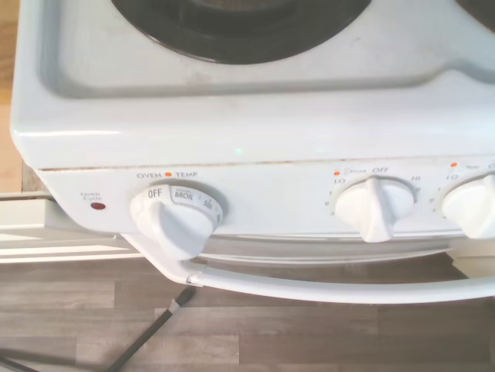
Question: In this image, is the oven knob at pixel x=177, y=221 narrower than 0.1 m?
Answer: Yes.

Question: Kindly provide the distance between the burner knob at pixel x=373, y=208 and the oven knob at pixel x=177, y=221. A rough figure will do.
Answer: 0.12 m.

